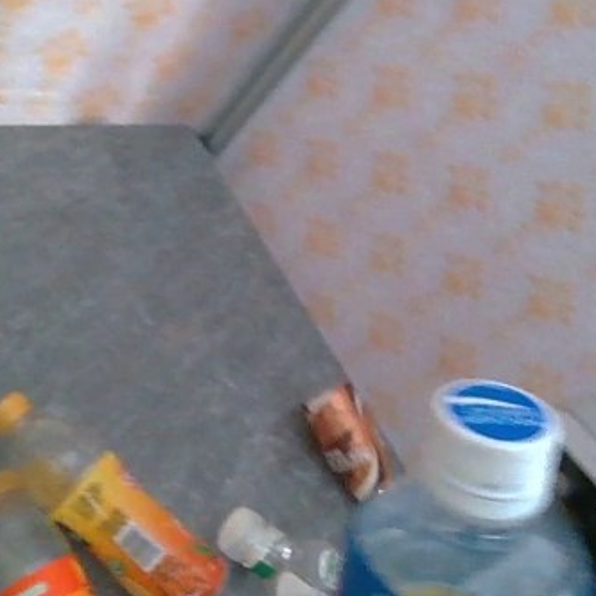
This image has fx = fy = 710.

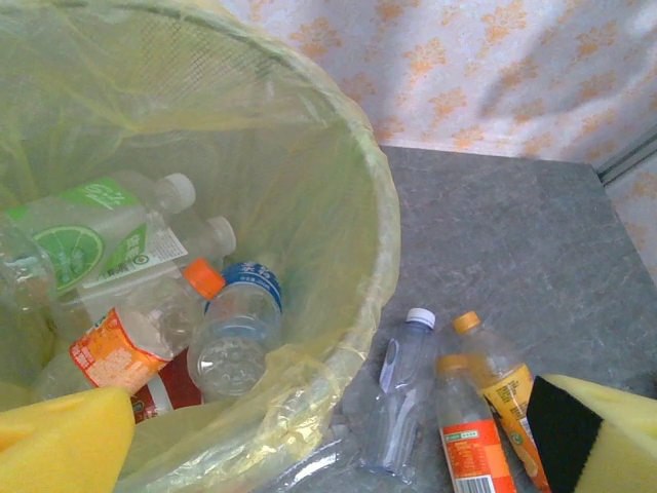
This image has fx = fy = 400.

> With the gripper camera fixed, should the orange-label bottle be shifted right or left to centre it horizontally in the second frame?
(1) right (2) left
2
